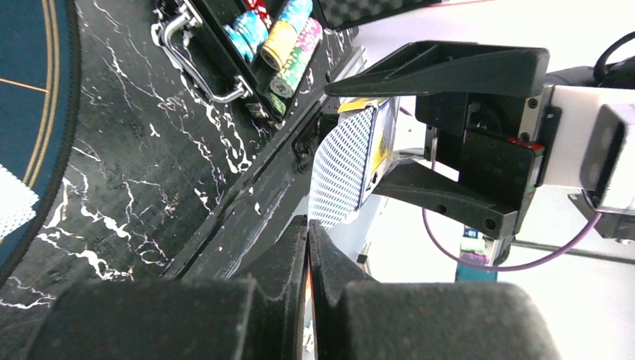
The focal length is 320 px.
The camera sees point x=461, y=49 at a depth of 20 centimetres.
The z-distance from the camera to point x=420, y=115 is 25 centimetres.
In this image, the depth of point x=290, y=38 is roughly 45 centimetres.
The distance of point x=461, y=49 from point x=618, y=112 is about 9 centimetres.
